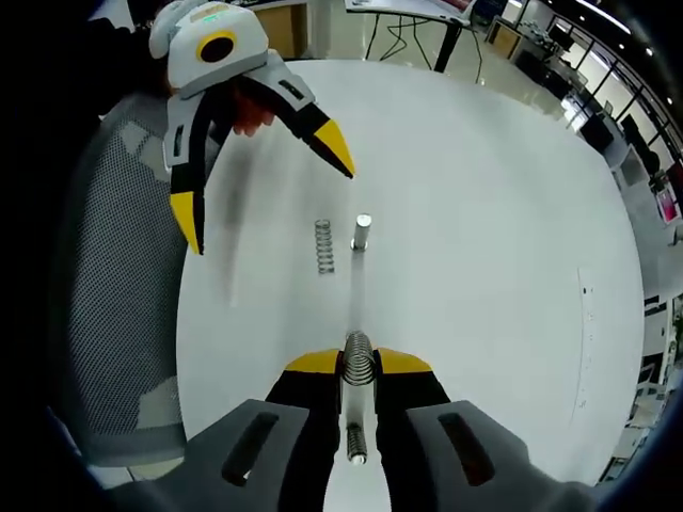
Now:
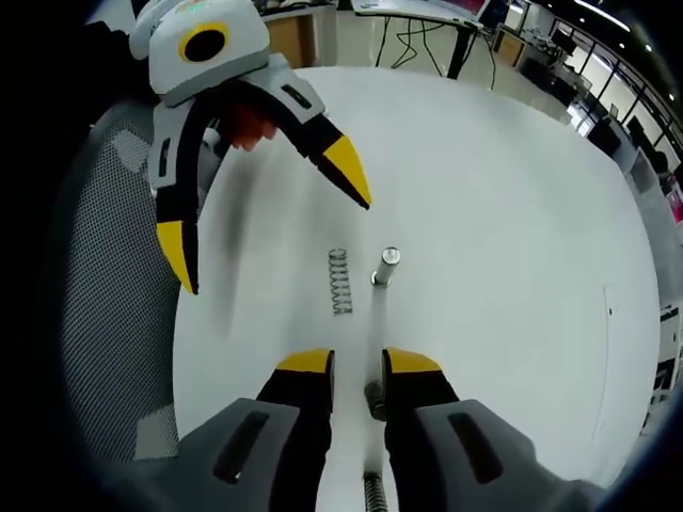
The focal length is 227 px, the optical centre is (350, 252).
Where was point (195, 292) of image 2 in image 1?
[201, 253]
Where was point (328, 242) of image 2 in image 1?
[316, 215]
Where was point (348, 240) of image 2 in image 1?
[333, 212]
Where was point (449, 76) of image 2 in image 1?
[437, 69]
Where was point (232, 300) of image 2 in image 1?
[231, 264]
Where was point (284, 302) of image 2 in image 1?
[277, 265]
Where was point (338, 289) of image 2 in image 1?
[322, 252]
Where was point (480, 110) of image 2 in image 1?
[464, 103]
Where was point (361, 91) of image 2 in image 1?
[351, 83]
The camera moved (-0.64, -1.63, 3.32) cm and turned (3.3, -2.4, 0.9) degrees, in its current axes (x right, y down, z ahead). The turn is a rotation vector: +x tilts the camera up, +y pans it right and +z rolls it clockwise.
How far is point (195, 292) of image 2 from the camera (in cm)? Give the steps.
In image 1: (201, 253)
Lens distortion: too large to triangulate
Depth ≈ 11.7 cm
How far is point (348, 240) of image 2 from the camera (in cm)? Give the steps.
In image 1: (333, 212)
Lens distortion: small
Without the rotation = (333, 212) rotated by (-3.3, 2.4, -0.9) degrees = (342, 226)
Shift in y = 226 − 240 = -14 px
Pixels from centre = 226 − 252 = -26 px
Depth = (focal length × move down − pixels from centre × move ahead) / shift = (227 × (-1.63) − (-26) × 3.32) / (-14) = (-370.01 − (-86.32)) / (-14) = -283.69 / (-14) = 20.3 cm
